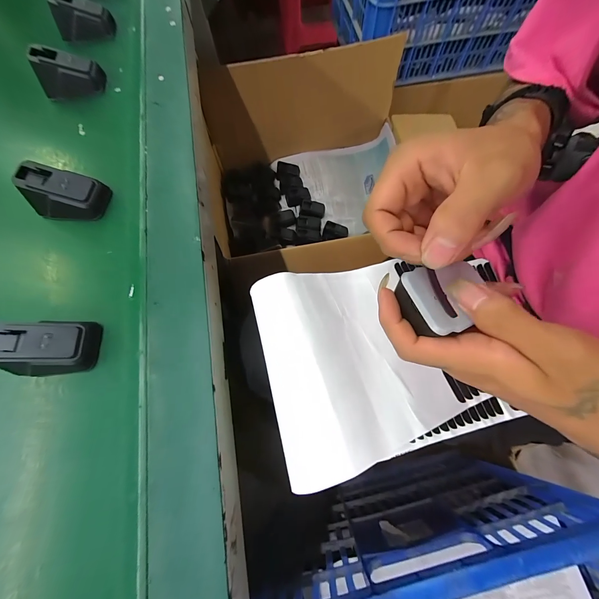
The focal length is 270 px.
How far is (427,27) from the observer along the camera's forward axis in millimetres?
662

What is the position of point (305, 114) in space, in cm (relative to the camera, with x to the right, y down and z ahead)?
(1.5, -47.8, 71.0)

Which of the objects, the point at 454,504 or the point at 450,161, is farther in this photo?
the point at 454,504

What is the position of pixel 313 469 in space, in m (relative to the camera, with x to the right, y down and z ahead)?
(0.010, 0.124, 0.200)

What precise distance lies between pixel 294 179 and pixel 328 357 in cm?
66.3

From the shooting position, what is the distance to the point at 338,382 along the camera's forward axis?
221 millimetres

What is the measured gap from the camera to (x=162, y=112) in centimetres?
32.9

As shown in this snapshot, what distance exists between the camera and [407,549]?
335mm

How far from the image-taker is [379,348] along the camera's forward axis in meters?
0.262

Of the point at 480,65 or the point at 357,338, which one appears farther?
the point at 480,65

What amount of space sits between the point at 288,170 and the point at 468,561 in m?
0.826

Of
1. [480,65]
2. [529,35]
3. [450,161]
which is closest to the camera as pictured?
[450,161]

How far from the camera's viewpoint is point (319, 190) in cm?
78.2

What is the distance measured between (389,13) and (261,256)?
61.4 cm

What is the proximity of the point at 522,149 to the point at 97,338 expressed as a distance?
33.5cm

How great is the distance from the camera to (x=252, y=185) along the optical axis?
79.2cm

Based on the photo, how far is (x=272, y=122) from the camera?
2.350 ft

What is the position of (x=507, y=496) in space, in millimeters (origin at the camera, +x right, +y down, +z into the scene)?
(296, 279, 391)

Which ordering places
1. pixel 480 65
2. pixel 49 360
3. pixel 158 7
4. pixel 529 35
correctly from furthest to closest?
1. pixel 480 65
2. pixel 158 7
3. pixel 529 35
4. pixel 49 360

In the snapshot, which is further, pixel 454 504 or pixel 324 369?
pixel 454 504

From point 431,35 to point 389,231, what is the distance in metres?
0.848

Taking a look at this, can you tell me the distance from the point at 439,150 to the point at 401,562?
41.9cm

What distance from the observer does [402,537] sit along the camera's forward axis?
0.363 metres
